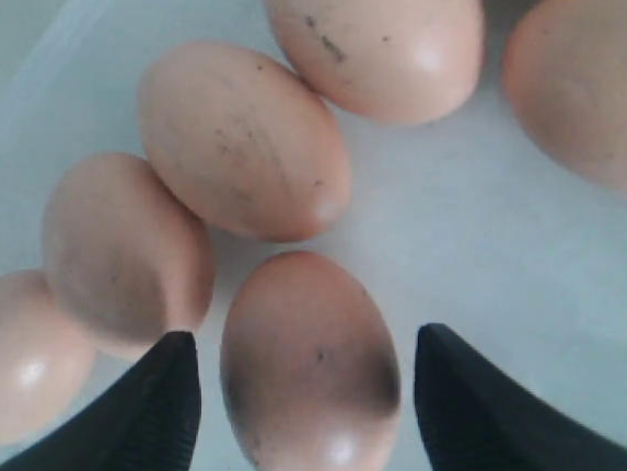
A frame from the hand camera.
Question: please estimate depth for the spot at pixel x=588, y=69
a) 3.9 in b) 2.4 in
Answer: a)

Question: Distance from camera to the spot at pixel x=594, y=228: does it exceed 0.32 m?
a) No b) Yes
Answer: a)

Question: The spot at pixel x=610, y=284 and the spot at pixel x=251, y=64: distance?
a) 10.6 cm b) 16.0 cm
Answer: a)

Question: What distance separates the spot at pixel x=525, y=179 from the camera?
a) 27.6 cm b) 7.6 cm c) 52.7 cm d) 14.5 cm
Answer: d)

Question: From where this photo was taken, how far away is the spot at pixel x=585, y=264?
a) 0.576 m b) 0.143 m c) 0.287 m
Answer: b)

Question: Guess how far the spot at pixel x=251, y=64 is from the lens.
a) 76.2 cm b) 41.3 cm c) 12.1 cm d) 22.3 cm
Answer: c)

